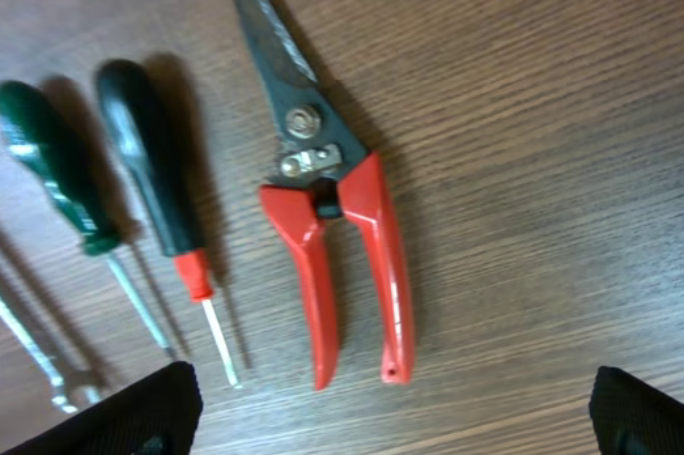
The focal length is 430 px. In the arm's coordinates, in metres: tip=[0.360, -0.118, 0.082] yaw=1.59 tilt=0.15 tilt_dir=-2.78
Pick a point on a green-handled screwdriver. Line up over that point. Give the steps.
Green-handled screwdriver: at (46, 144)
Where the gripper would land: (406, 260)
Offset right in the image ≈ -0.141 m
Offset up in the image ≈ 0.046 m
Image right, in the arm's axes = (cos(yaw), sin(yaw)) = (cos(1.59), sin(1.59)) = (-0.019, 1.000)
Image up, in the arm's axes = (-sin(yaw), cos(yaw)) = (-1.000, -0.019)
Move = offset right × image right + offset up × image up = -0.141 × (-0.019, 1.000) + 0.046 × (-1.000, -0.019) = (-0.043, -0.142) m
New position = tip + move = (0.360, -0.118) + (-0.043, -0.142) = (0.317, -0.260) m
Distance to move = √((-0.043)² + (-0.142)²) = 0.148 m
Already lined up (within 0.02 m)? 0.148 ≥ 0.02, so no
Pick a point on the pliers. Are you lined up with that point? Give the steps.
Pliers: at (327, 186)
Where the gripper would land: (406, 260)
Offset right in the image ≈ -0.031 m
Offset up in the image ≈ 0.030 m
Image right, in the arm's axes = (cos(yaw), sin(yaw)) = (cos(1.59), sin(1.59)) = (-0.019, 1.000)
Image up, in the arm's axes = (-sin(yaw), cos(yaw)) = (-1.000, -0.019)
Move = offset right × image right + offset up × image up = -0.031 × (-0.019, 1.000) + 0.030 × (-1.000, -0.019) = (-0.029, -0.032) m
New position = tip + move = (0.360, -0.118) + (-0.029, -0.032) = (0.331, -0.150) m
Distance to move = √((-0.029)² + (-0.032)²) = 0.043 m
Lined up (within 0.02 m)? 0.043 ≥ 0.02, so no
